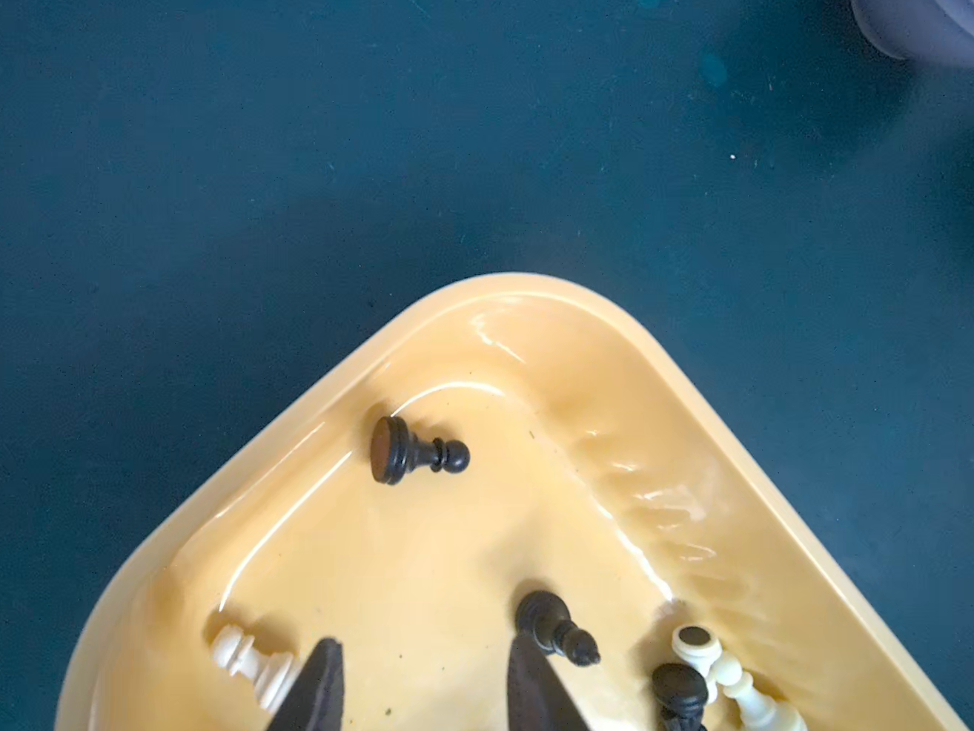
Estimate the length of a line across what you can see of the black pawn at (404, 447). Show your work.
Actual span: about 3.0 cm
Edges: (370, 454), (456, 439)
Span in pixels = sqrt((456 - 370)^2 + (454 - 439)^2) = 87 px
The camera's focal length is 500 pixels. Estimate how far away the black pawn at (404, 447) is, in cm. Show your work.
Distance = focal length * actual span / span in pixels = 500 * 3.0 / 87 = 17.2 cm
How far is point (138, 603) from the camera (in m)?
0.105
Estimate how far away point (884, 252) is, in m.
0.230
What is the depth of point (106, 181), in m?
0.169
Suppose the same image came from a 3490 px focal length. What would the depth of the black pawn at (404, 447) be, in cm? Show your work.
Distance = focal length * actual span / span in pixels = 3490 * 3.0 / 87 = 120.3 cm
